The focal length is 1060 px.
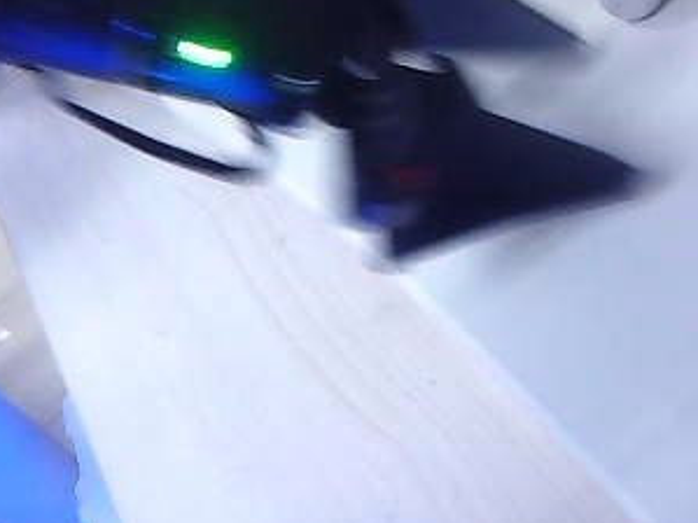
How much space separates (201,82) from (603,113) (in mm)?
159

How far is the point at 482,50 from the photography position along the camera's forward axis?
34.5 centimetres

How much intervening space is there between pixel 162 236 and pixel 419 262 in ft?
0.766

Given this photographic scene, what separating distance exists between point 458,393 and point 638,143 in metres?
0.119

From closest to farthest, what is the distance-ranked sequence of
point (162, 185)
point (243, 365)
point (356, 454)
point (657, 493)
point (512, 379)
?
point (657, 493) → point (512, 379) → point (356, 454) → point (243, 365) → point (162, 185)

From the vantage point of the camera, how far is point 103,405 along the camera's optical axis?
0.514 metres

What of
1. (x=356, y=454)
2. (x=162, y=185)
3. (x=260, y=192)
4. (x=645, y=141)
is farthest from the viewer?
(x=162, y=185)

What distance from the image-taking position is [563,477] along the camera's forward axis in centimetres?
36.8

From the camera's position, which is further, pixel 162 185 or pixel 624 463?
pixel 162 185

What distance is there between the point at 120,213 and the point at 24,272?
0.068 m

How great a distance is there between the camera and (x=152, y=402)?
1.629 feet

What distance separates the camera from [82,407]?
1.712 ft

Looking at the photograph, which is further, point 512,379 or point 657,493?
point 512,379

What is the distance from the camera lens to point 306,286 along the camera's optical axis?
49.6cm

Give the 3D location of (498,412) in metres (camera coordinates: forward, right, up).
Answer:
(0.398, 0.056, -0.056)

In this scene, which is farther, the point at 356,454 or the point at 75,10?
the point at 356,454

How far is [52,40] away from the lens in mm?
297

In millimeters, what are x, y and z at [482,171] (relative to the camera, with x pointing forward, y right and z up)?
(329, 42, 28)

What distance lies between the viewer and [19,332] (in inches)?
79.91

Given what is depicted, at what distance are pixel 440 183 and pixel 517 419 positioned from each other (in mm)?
113

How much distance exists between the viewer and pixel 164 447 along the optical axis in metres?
0.474

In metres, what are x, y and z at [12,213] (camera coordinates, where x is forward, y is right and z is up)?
(0.671, -0.210, 0.030)

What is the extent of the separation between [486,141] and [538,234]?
0.050 meters
